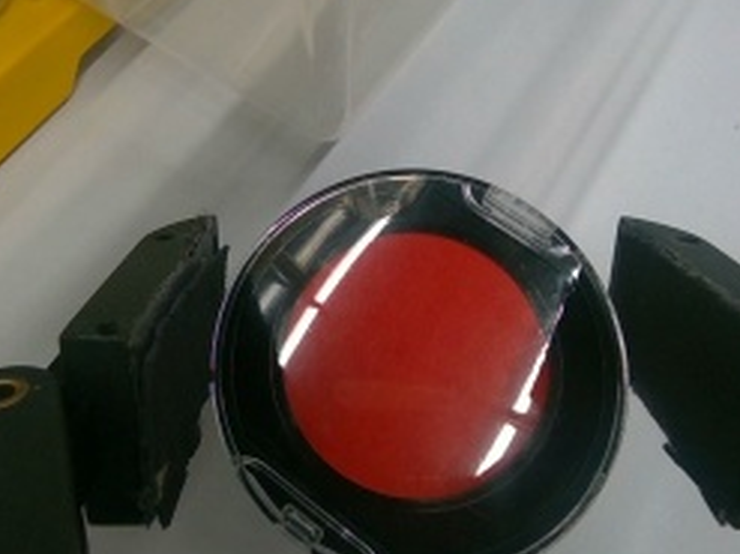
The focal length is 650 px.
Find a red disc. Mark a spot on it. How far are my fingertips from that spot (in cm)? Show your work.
Where the fingertips would meet: at (415, 265), depth ≈ 11.4 cm
Red disc: at (414, 339), depth ≈ 8.3 cm
Forward = object depth - fingertip depth = 8.3 - 11.4 = -3.1 cm
Right of the fingertips ≈ -0.3 cm
Down from the fingertips ≈ 0.8 cm
Total distance = √(forward² + right² + down²) = √((-3.1)² + (-0.3)² + 0.8²) = 3.2 cm
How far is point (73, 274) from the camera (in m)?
0.165
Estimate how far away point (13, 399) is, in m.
0.062
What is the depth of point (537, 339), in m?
0.083
